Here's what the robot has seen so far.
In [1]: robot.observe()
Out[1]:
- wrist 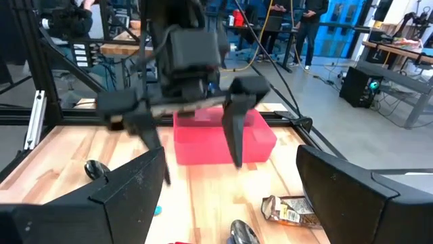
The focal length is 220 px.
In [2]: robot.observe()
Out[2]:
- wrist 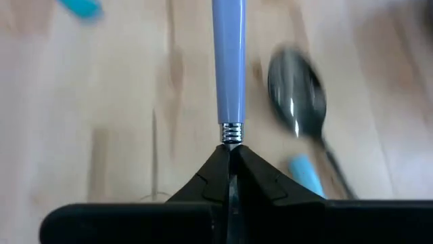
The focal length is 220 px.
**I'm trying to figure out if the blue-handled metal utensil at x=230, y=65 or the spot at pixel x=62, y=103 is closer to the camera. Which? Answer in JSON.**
{"answer": "blue-handled metal utensil at x=230, y=65"}

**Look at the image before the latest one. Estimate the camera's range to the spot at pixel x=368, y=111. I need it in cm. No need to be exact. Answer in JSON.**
{"answer_cm": 307}

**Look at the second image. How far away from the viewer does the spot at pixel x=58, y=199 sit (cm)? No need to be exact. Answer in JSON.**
{"answer_cm": 15}

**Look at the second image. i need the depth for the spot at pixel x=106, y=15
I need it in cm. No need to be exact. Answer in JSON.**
{"answer_cm": 19}

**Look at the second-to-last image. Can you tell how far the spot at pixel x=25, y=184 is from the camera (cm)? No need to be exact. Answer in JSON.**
{"answer_cm": 43}

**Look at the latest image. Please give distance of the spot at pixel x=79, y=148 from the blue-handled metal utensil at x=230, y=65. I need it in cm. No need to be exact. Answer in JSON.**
{"answer_cm": 13}

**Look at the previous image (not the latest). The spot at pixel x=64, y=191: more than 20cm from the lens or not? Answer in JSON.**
{"answer": true}

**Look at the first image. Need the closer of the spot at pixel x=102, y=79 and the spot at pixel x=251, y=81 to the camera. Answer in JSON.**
{"answer": "spot at pixel x=251, y=81"}

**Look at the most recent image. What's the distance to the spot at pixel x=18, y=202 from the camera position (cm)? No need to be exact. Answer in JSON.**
{"answer_cm": 14}

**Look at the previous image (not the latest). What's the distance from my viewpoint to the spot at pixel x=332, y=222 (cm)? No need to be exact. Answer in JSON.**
{"answer_cm": 9}

